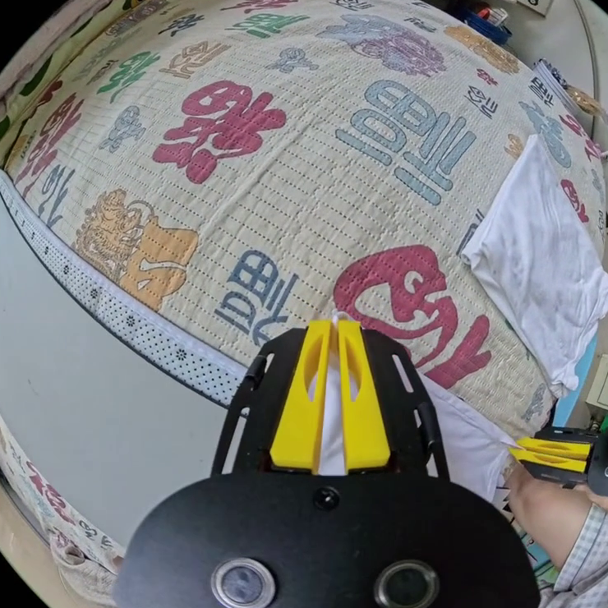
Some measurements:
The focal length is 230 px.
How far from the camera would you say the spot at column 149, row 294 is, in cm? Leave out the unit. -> 22.2
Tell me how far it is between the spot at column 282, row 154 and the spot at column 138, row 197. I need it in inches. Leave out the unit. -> 6.8
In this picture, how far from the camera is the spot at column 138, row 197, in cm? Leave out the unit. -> 21.8
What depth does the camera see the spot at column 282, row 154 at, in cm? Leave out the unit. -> 22.4
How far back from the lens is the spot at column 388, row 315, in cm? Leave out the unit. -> 23.2
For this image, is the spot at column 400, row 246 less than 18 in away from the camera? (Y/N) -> Y
